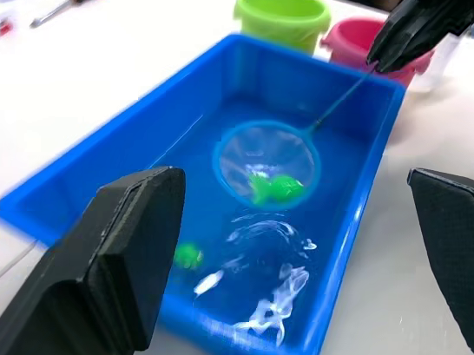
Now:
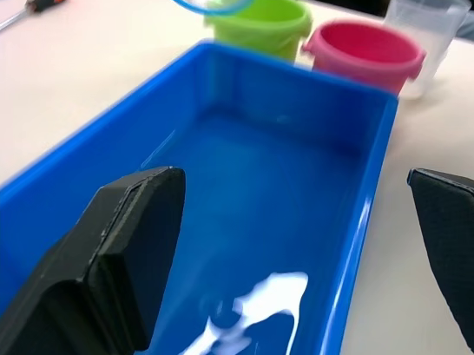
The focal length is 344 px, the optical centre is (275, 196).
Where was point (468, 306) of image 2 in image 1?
on the gripper
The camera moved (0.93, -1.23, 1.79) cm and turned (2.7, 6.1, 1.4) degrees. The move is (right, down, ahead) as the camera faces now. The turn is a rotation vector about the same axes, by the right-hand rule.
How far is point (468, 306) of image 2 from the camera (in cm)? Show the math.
Match in image 1: it moves with the camera, so can't triangulate
Depth: about 7.2 cm
